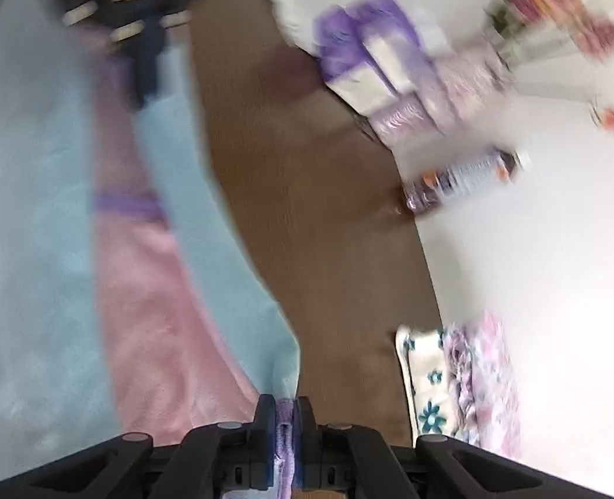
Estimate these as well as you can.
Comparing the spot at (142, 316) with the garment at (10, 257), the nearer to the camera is the garment at (10, 257).
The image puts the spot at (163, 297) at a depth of 212 millimetres.
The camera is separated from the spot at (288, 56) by 496 millimetres.
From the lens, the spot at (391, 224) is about 572 millimetres away.
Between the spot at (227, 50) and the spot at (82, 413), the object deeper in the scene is the spot at (227, 50).
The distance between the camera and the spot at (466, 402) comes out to 401 millimetres.
